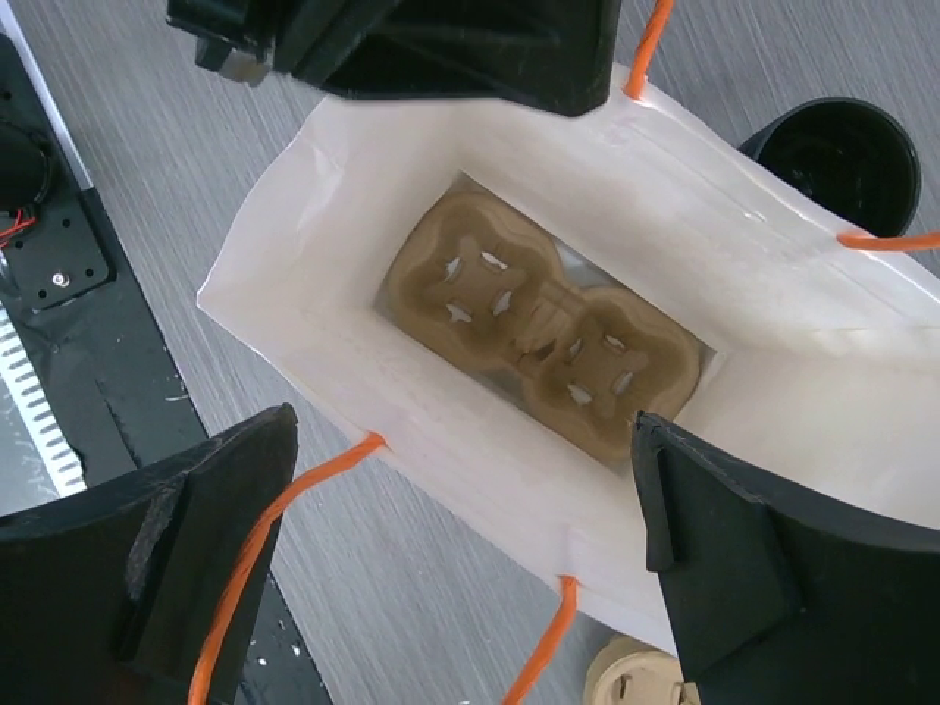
Q1. Should the hand be moved left or right to match up with the bag located at (x=817, y=331)?
A1. right

